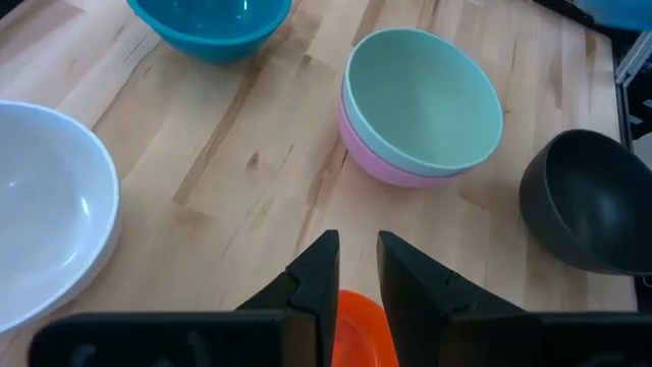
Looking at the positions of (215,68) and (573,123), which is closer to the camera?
(215,68)

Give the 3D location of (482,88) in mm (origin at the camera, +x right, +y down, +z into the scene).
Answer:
(144, -93, 308)

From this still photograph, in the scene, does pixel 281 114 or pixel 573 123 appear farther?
pixel 573 123

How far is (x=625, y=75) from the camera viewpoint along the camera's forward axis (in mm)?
518

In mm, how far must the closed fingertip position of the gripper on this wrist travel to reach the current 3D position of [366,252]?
209

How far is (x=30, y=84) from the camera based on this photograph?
29.7 centimetres

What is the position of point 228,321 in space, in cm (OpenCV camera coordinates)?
(-1.1, 1.4, 3.5)

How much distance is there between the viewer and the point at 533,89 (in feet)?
1.523

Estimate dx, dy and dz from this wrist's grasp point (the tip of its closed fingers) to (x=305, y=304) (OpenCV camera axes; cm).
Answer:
(-1.4, 0.2, -4.9)

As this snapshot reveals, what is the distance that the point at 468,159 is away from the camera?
29.2 centimetres

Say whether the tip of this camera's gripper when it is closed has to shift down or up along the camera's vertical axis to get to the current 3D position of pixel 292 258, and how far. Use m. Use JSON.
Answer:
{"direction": "down", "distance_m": 0.045}

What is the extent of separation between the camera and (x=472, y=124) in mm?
311

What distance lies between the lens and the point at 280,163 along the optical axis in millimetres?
326

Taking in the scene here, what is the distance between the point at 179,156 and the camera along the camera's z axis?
0.305m

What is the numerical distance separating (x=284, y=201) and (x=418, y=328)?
0.824ft

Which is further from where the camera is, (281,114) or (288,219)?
(281,114)

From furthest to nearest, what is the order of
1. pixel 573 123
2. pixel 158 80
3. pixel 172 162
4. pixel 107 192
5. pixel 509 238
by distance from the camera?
pixel 573 123
pixel 509 238
pixel 158 80
pixel 172 162
pixel 107 192

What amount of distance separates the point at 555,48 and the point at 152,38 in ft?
1.884

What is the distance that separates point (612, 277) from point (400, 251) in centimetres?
42.3

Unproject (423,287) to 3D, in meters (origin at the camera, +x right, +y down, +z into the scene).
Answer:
(0.019, 0.021, 0.067)

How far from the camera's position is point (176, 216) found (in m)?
0.284

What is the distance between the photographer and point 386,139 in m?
0.349

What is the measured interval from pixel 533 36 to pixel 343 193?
431 mm

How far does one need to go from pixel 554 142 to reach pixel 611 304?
0.633 ft

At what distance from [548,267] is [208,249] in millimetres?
351

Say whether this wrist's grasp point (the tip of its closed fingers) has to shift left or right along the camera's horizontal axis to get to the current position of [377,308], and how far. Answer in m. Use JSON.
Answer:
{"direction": "right", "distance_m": 0.027}

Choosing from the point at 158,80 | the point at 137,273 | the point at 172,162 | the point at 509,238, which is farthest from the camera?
the point at 509,238
